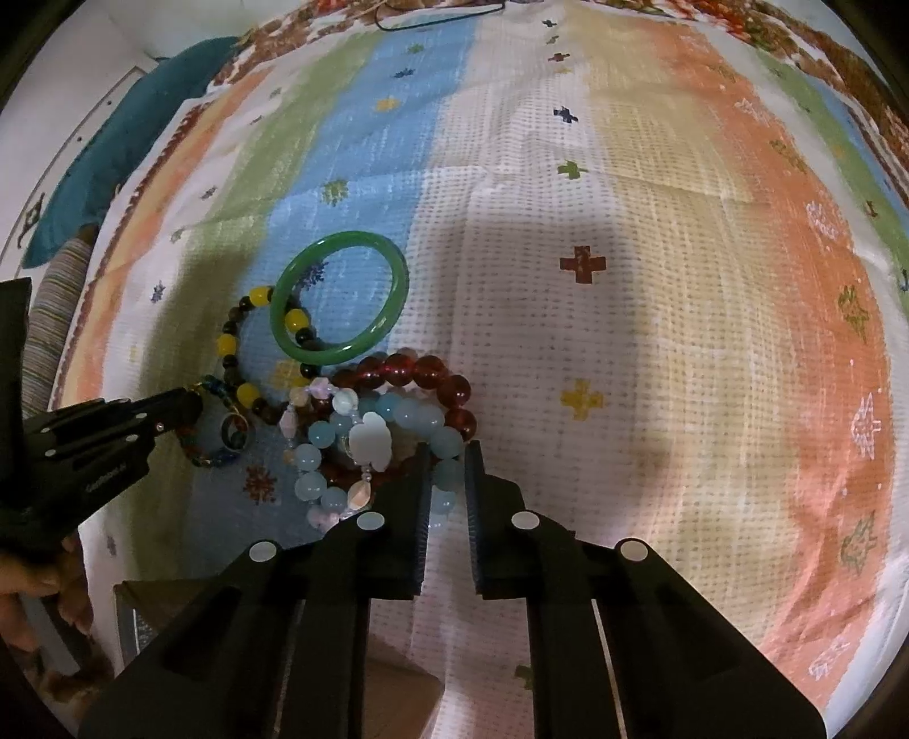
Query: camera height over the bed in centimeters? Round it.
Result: around 13 centimeters
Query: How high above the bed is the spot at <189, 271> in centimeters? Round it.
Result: around 0 centimeters
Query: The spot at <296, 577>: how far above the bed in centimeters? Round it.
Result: around 7 centimeters
